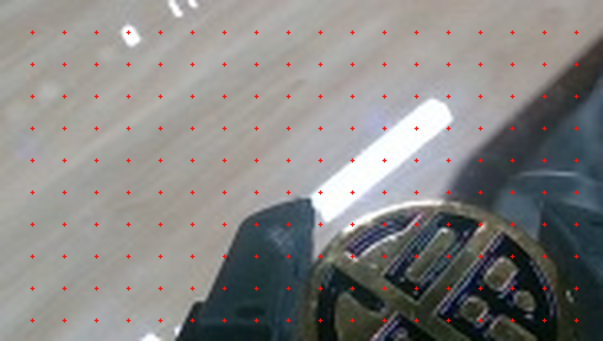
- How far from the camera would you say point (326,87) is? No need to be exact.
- 13 in
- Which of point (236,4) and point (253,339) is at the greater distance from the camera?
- Point (236,4)
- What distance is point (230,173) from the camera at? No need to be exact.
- 12 in
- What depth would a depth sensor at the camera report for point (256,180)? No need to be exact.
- 12 in
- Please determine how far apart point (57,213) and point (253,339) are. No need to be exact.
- 10 in
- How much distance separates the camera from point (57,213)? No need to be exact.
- 12 in
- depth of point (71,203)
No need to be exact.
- 13 in
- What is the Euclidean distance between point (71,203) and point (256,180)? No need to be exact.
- 3 in
